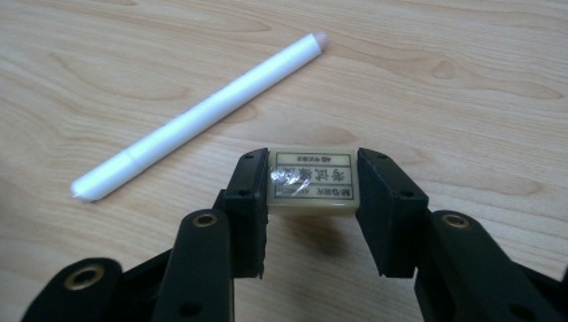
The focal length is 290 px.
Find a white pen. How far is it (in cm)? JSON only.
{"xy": [121, 168], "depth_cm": 12.9}
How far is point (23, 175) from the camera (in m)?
0.14
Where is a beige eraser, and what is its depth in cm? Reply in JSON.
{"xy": [312, 176], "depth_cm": 8.9}
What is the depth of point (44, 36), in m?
0.19
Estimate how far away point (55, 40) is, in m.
0.18
